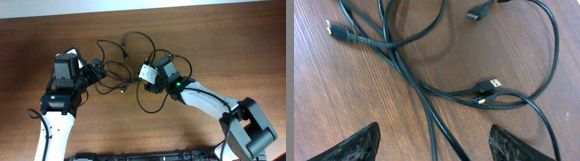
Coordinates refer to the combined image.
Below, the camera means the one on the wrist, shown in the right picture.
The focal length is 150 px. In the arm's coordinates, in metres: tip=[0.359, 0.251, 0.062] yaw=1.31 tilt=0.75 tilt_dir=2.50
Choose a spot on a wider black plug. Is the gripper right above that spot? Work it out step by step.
Wider black plug: pixel (476, 15)
Where the gripper would land: (415, 127)
Error right in the image: about 0.078 m
Error up in the image: about 0.151 m
Image right, in the arm's axes = (cos(yaw), sin(yaw)) = (cos(1.31), sin(1.31)) = (0.258, 0.966)
Image up, in the arm's axes = (-sin(yaw), cos(yaw)) = (-0.966, 0.258)
Move = error right * image right + error up * image up = 0.078 * (0.258, 0.966) + 0.151 * (-0.966, 0.258) = (-0.126, 0.114) m
Target = tip + move = (0.359, 0.251) + (-0.126, 0.114) = (0.233, 0.365) m
Length of the move = sqrt((-0.126)^2 + 0.114^2) = 0.170 m
Lined up (within 0.02 m)? 0.170 >= 0.02, so no
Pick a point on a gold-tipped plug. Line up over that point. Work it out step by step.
Gold-tipped plug: pixel (336, 30)
Where the gripper would land: (415, 127)
Error right in the image: about -0.088 m
Error up in the image: about 0.094 m
Image right, in the arm's axes = (cos(yaw), sin(yaw)) = (cos(1.31), sin(1.31)) = (0.258, 0.966)
Image up, in the arm's axes = (-sin(yaw), cos(yaw)) = (-0.966, 0.258)
Move = error right * image right + error up * image up = -0.088 * (0.258, 0.966) + 0.094 * (-0.966, 0.258) = (-0.114, -0.061) m
Target = tip + move = (0.359, 0.251) + (-0.114, -0.061) = (0.245, 0.190) m
Length of the move = sqrt((-0.114)^2 + (-0.061)^2) = 0.129 m
Already lined up (within 0.02 m)? 0.129 >= 0.02, so no
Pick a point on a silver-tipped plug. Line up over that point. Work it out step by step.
Silver-tipped plug: pixel (490, 84)
Where the gripper would land: (415, 127)
Error right in the image: about 0.094 m
Error up in the image: about 0.053 m
Image right, in the arm's axes = (cos(yaw), sin(yaw)) = (cos(1.31), sin(1.31)) = (0.258, 0.966)
Image up, in the arm's axes = (-sin(yaw), cos(yaw)) = (-0.966, 0.258)
Move = error right * image right + error up * image up = 0.094 * (0.258, 0.966) + 0.053 * (-0.966, 0.258) = (-0.027, 0.104) m
Target = tip + move = (0.359, 0.251) + (-0.027, 0.104) = (0.332, 0.355) m
Length of the move = sqrt((-0.027)^2 + 0.104^2) = 0.107 m
Already lined up (within 0.02 m)? 0.107 >= 0.02, so no
